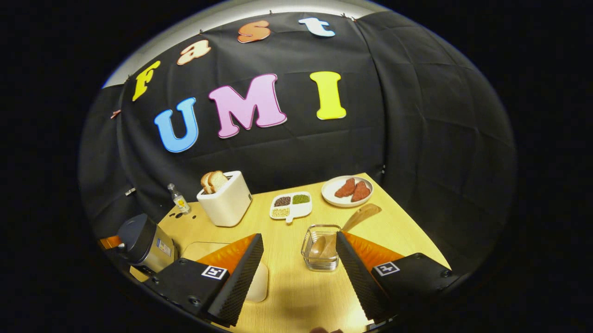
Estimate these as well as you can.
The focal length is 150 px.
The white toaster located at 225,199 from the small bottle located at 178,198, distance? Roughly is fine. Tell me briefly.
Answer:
About 36 cm.
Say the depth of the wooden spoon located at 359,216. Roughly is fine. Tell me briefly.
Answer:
Maybe 21 cm.
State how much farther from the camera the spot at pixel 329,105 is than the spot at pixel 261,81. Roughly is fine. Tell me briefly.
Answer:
Something like 11 cm.
